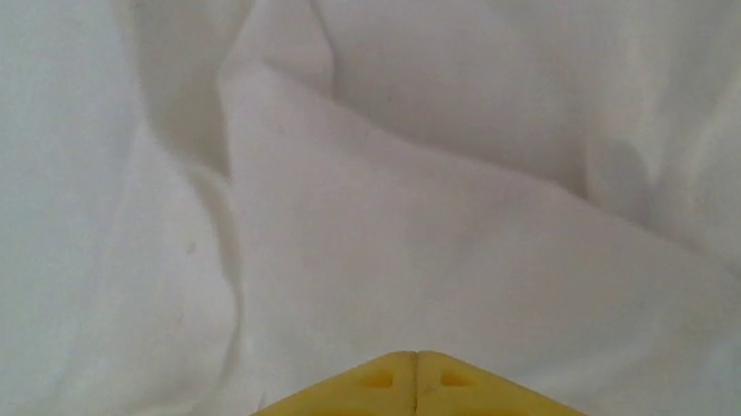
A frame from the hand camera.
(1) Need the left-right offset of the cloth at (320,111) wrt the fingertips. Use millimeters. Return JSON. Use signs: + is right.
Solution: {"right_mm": -27}
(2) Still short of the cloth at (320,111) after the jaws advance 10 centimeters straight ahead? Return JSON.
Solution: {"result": false}
